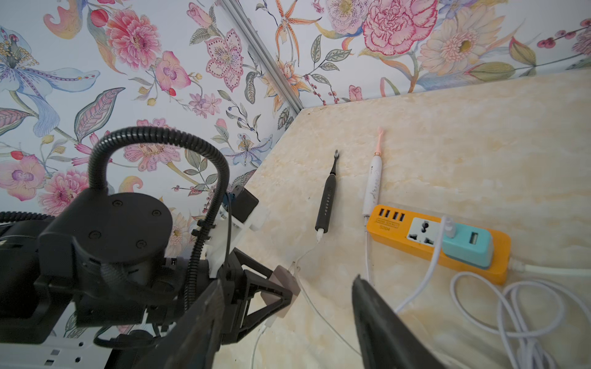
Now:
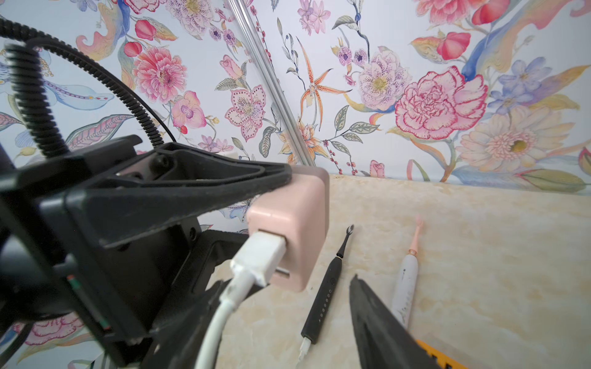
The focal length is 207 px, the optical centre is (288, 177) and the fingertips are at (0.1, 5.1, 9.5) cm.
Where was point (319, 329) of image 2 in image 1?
[328, 220]
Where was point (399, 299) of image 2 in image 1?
[370, 186]
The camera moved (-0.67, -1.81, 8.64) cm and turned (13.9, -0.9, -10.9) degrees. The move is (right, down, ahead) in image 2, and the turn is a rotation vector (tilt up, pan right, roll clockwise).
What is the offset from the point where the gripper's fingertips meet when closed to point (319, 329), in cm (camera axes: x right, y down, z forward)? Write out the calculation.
Same point in image 1: (328, 220)
Lens distortion: small, but non-square pixels can throw off triangulation
Depth by eye ≈ 29.9 cm
Right of the camera ≈ 4.4 cm
Down from the camera ≈ 20.6 cm
From the fingertips = (right, down, depth) − fingertips = (4.4, 20.6, 29.9) − (0.1, 5.1, 9.5) = (4.3, 15.5, 20.4) cm
If I closed now, would that point be between the fingertips? no
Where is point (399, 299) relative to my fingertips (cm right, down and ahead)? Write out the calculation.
Same point in image 1: (370, 186)
Lens distortion: small, but non-square pixels can throw off triangulation
Depth by eye ≈ 28.3 cm
Right of the camera ≈ 15.1 cm
Down from the camera ≈ 15.7 cm
From the fingertips = (right, down, depth) − fingertips = (15.1, 15.7, 28.3) − (0.1, 5.1, 9.5) = (15.0, 10.6, 18.8) cm
If I closed now, would that point be between the fingertips? no
